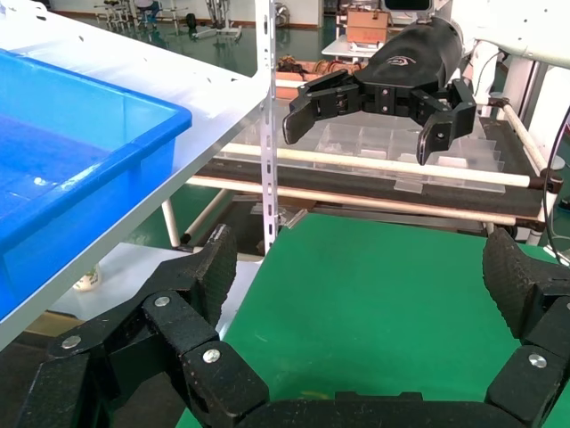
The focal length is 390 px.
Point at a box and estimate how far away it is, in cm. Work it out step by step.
Pixel: (367, 22)
Edges: (347, 26), (387, 28)
Size in the image = √((387 - 347)² + (28 - 26)²) = 40 px
Actual size ≈ 28.9 cm
Distance from the camera = focal length × actual size / size in the image = 390 × 28.9 / 40 = 281.8 cm
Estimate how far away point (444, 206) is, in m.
0.899
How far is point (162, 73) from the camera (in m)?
0.601
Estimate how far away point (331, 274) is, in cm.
64.3
